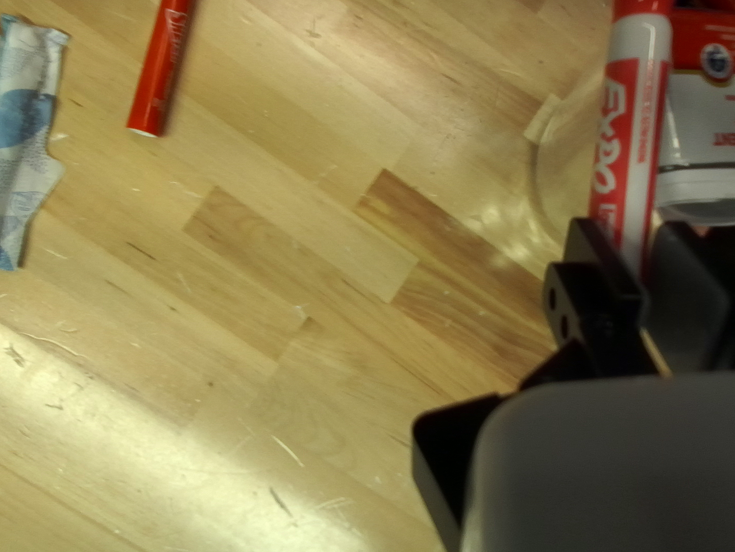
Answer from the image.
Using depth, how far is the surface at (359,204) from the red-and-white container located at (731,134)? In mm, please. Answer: approx. 210 millimetres
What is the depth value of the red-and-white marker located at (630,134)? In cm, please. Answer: approx. 14.5 centimetres
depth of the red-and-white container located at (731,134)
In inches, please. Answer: approx. 7.6 inches
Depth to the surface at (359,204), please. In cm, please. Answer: approx. 35.0 centimetres
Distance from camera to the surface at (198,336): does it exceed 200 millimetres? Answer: yes
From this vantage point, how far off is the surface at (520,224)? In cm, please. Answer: approx. 35.5 centimetres
